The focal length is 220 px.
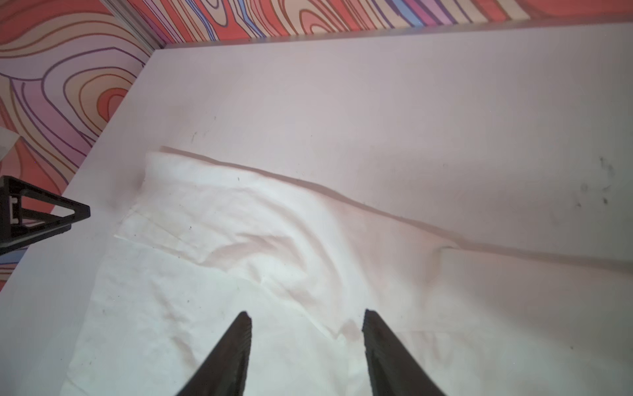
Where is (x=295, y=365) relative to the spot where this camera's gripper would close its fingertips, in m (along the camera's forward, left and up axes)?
(0.116, 0.007, -0.099)

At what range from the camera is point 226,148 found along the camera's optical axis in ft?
1.157

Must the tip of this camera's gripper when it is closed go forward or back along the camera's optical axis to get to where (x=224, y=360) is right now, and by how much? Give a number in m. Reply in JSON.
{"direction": "back", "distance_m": 0.027}

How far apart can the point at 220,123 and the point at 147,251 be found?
0.221 meters

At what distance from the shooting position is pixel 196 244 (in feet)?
0.999

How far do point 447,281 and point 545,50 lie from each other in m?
0.253

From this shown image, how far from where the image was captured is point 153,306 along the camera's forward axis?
29.4 cm

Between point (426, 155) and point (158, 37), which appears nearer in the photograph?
point (426, 155)

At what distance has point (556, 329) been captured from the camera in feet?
0.529

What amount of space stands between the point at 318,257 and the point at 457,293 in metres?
0.126

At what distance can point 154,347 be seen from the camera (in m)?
0.271

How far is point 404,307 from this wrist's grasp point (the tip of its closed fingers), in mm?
143

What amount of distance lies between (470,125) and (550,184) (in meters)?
0.082

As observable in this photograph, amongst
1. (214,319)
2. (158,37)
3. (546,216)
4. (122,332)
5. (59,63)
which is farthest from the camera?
(158,37)

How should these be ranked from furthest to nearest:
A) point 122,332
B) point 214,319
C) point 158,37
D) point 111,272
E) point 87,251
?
point 158,37 → point 87,251 → point 111,272 → point 122,332 → point 214,319

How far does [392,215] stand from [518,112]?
0.157 m

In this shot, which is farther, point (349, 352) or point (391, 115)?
point (391, 115)

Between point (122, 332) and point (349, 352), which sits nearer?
point (349, 352)

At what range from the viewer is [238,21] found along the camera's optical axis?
44.9 centimetres

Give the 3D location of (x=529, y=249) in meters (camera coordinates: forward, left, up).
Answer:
(0.182, -0.186, -0.040)

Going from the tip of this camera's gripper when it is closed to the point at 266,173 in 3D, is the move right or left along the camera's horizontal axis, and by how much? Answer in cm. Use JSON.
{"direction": "left", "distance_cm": 5.1}

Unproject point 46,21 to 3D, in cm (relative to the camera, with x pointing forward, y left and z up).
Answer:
(44.6, 51.7, 33.4)

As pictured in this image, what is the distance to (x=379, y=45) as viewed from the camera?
0.317m

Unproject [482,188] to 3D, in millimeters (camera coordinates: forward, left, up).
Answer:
(209, -169, 8)

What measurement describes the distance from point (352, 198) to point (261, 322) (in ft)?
0.524

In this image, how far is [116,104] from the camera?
0.575 m

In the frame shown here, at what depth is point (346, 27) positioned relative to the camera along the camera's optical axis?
37.1 cm
